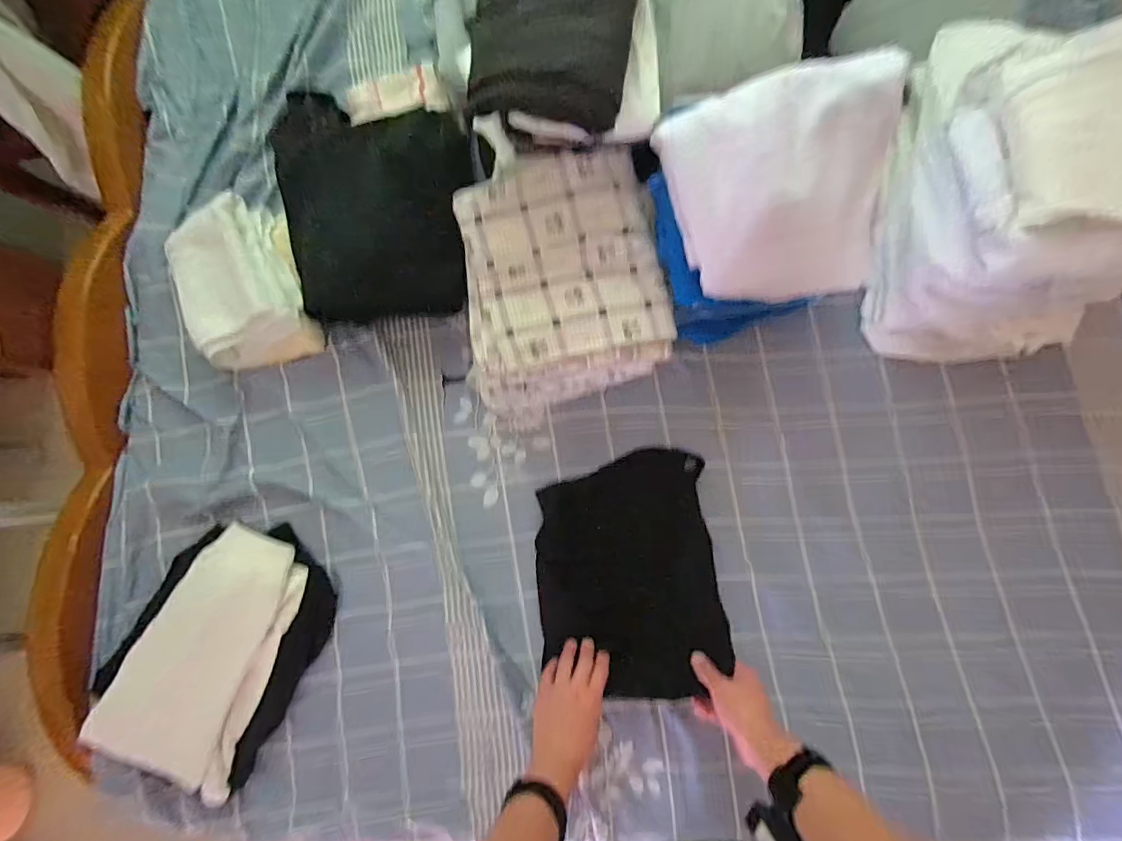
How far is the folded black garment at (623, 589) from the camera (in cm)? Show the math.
Edge pixels: (637, 448), (637, 699)
Physical span: about 35.7 cm
Apparent span = 699 - 448 = 251 px
Focal length: about 480 px
Depth = focal length * physical span / apparent span = 480 * 35.7 / 251 = 68.3 cm
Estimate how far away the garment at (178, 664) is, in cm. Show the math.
Edge pixels: (260, 532), (145, 772)
Physical span: about 37.3 cm
Apparent span = sqrt((260 - 145)^2 + (772 - 532)^2) = 266 px
Depth = focal length * physical span / apparent span = 480 * 37.3 / 266 = 67.3 cm
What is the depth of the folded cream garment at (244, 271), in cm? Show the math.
Edge pixels: (219, 193), (278, 365)
Physical span: about 28.4 cm
Apparent span = sqrt((278 - 219)^2 + (365 - 193)^2) = 182 px
Depth = focal length * physical span / apparent span = 480 * 28.4 / 182 = 74.9 cm
